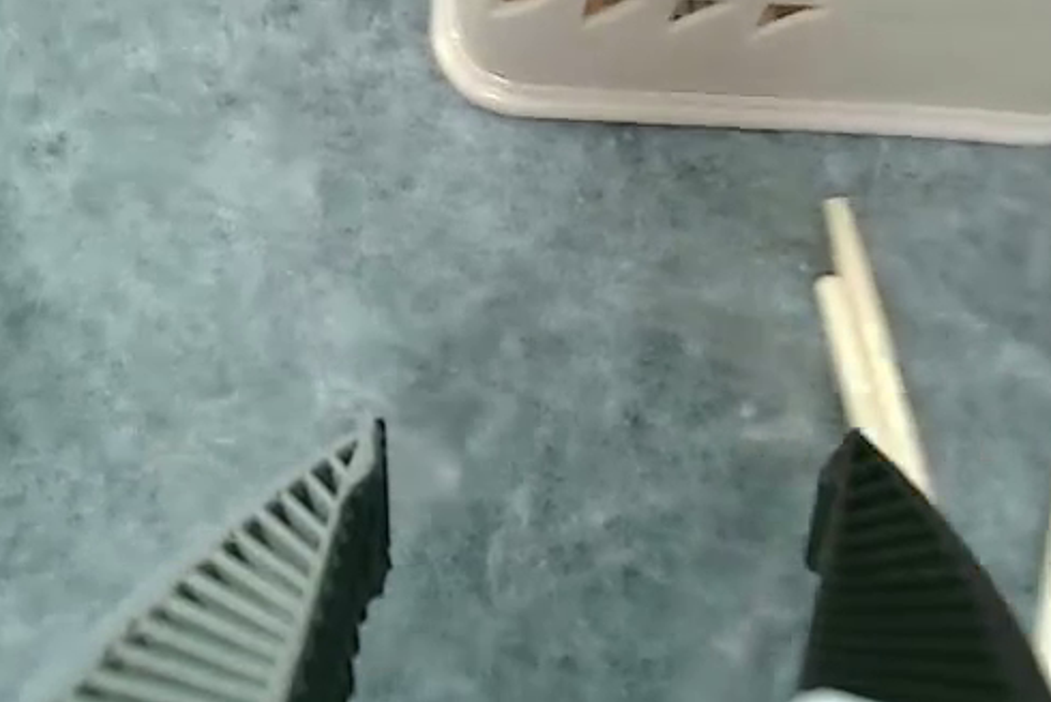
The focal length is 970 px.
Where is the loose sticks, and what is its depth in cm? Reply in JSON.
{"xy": [869, 361], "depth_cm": 18.4}
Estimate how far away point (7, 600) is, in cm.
16.1
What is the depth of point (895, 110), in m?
0.199
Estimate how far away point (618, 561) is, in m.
0.171
